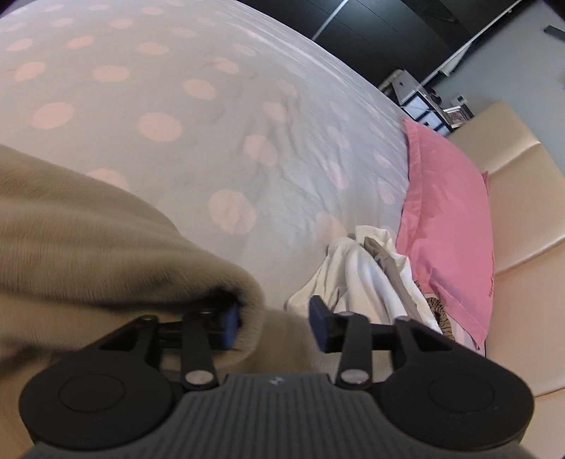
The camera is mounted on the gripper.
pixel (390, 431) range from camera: 4cm
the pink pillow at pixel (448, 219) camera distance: 60cm
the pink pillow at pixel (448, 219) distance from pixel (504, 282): 43cm
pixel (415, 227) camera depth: 60cm
